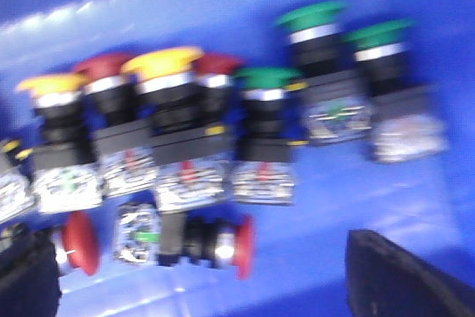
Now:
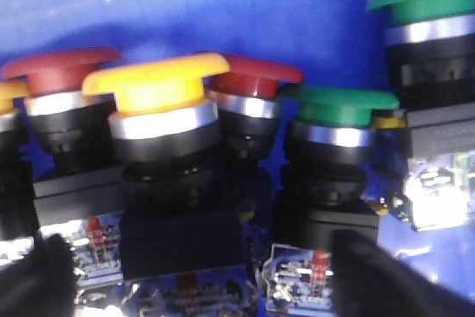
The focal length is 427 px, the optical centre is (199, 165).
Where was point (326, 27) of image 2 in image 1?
[259, 38]
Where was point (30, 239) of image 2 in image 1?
[92, 164]
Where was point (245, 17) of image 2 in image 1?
[211, 34]
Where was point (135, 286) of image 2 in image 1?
[158, 170]
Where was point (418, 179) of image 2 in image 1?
[311, 116]
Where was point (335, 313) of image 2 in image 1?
on the gripper
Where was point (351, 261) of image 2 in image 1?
on the gripper
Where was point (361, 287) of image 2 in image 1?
on the gripper
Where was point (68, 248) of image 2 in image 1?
on the gripper
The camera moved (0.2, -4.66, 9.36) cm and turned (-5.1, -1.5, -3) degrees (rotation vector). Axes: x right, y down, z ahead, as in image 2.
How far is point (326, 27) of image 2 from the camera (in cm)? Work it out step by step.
Same point in image 1: (259, 38)
Lens distortion: small
Corrected for the turn = (259, 38) rotated by (5.1, 1.5, 3) degrees = (280, -1)
Parallax in x = 280 − 326 = -46 px
Pixels from centre = 280 − 199 = 81 px
Depth = (focal length × move right − pixels from centre × move ahead) / parallax = (427 × 0.2 − 81 × 9.36) / (-46) = (85.4 − 758.16) / (-46) = -672.76 / (-46) = 14.6 cm
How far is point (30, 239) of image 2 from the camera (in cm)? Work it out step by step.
Same point in image 1: (92, 164)
Lens distortion: small
Corrected for the turn = (92, 164) rotated by (5.1, 1.5, 3) degrees = (105, 121)
Parallax in y = 121 − 239 = -118 px
Pixels from centre = 121 − 165 = -44 px
Depth = (focal length × move down − pixels from centre × move ahead) / parallax = (427 × (-4.66) − (-44) × 9.36) / (-118) = (-1989.82 − (-411.84)) / (-118) = -1577.98 / (-118) = 13.4 cm
